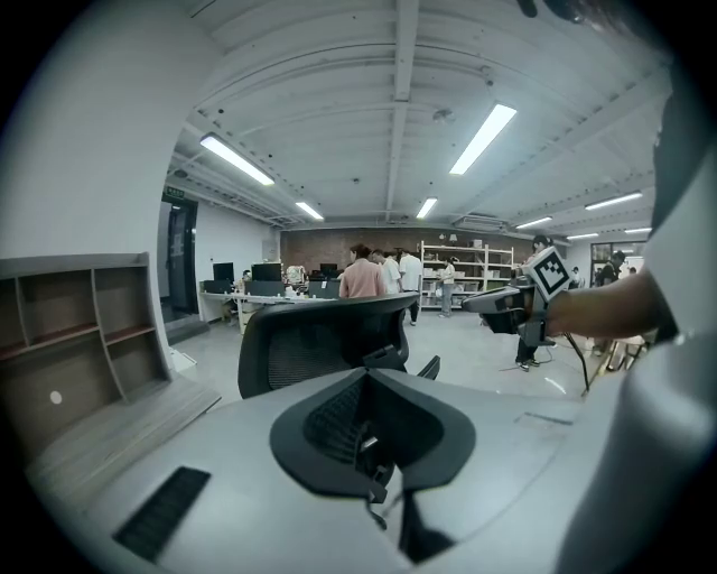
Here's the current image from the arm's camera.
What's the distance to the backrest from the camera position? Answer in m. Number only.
0.23

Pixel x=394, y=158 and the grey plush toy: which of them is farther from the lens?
not visible

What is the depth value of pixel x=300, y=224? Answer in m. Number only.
5.26

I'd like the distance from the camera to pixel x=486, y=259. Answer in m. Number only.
4.41

